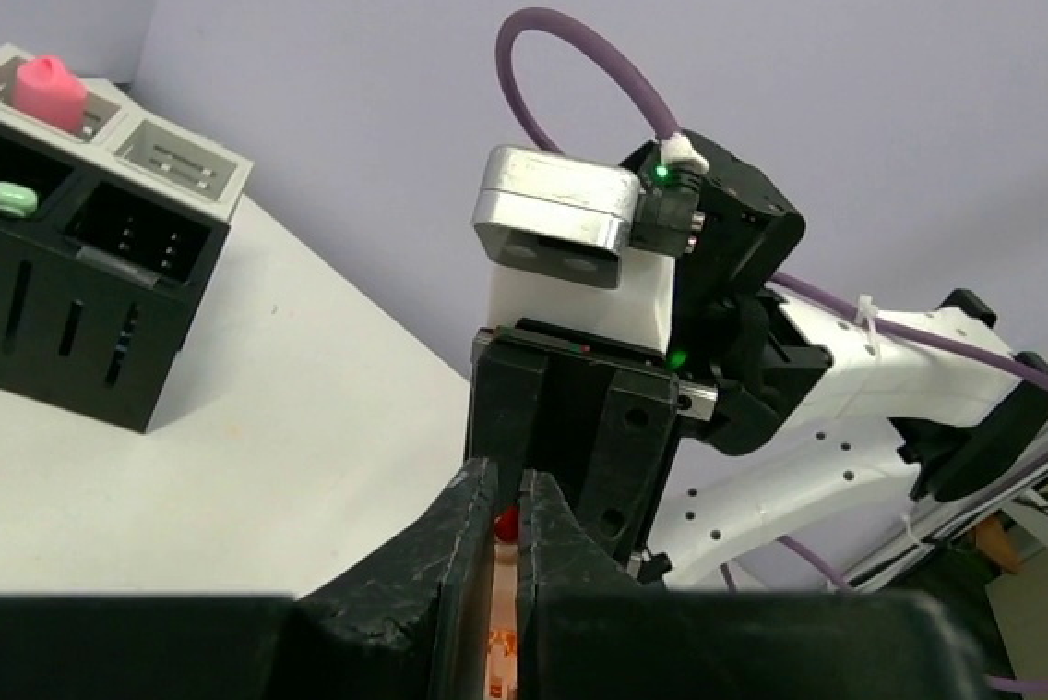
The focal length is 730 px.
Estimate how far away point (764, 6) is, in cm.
60.3
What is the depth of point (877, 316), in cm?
39.9
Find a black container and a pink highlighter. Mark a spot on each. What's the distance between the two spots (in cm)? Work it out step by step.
Black container: pixel (76, 298), depth: about 44.4 cm
Pink highlighter: pixel (47, 91), depth: about 49.3 cm
Difference in the image plane: about 15.9 cm
Depth difference = 49.3 - 44.4 = 4.9 cm
Total distance = sqrt(difference in the image plane^2 + depth difference^2) = sqrt(15.9^2 + 4.9^2) = 16.6 cm
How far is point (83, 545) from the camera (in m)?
0.45
